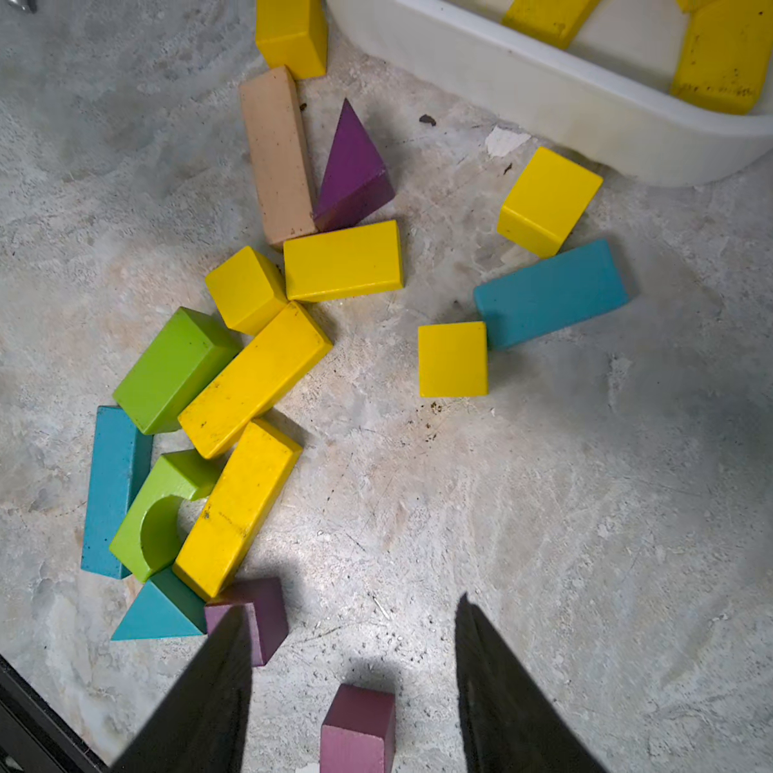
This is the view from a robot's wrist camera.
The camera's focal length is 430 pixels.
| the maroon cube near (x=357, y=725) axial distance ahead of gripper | 5.0 cm |
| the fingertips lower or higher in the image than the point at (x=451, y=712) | higher |
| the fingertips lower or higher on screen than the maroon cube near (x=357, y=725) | higher |
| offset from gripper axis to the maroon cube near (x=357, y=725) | right by 0.5 cm, down by 13.2 cm |
